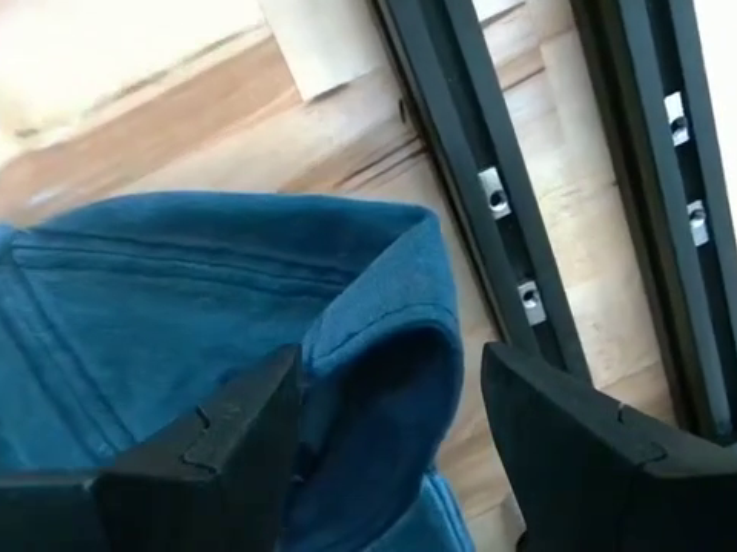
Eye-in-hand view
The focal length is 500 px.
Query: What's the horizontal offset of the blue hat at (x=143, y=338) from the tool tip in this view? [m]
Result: Left by 0.071 m
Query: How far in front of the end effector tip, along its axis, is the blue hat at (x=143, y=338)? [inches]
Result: 1.3 in
